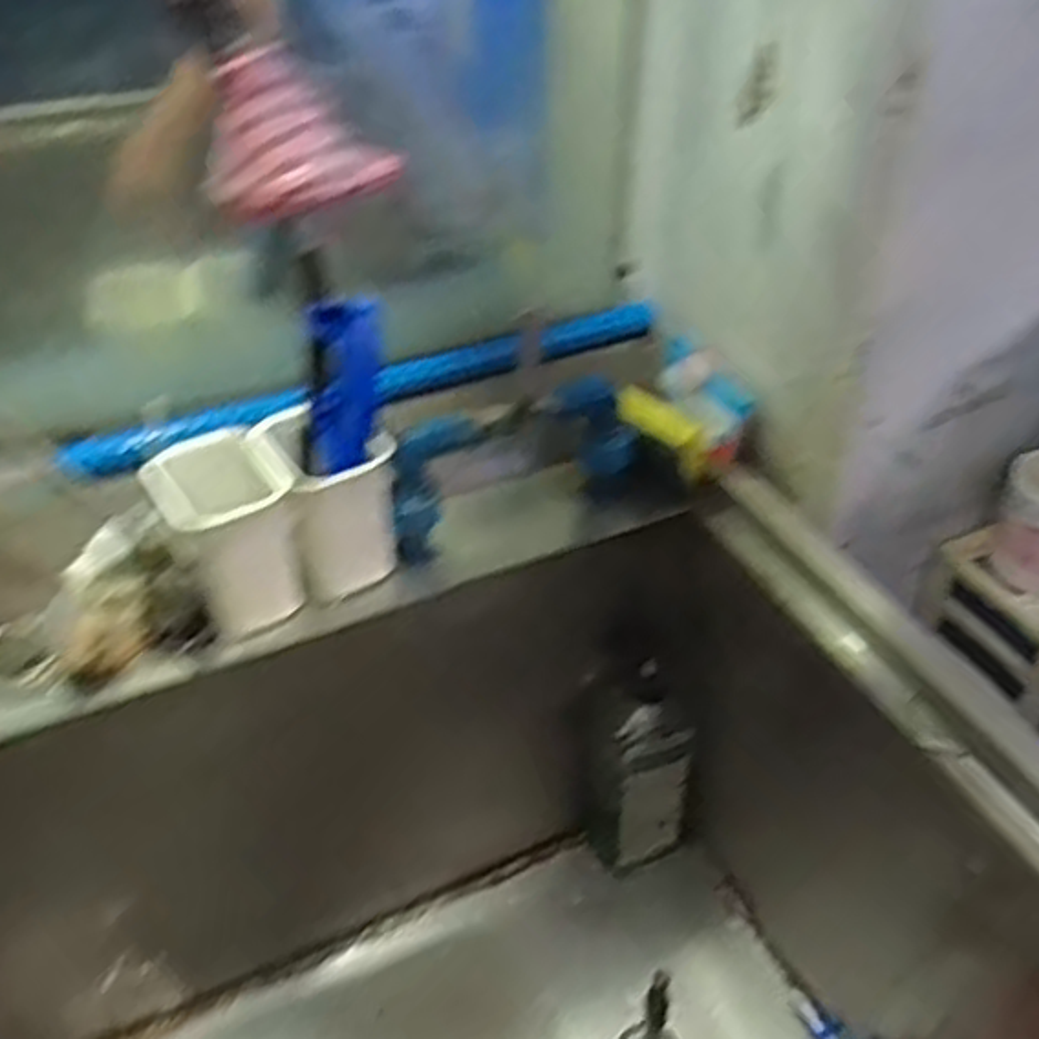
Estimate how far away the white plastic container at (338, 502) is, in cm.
77.0
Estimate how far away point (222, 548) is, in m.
0.703
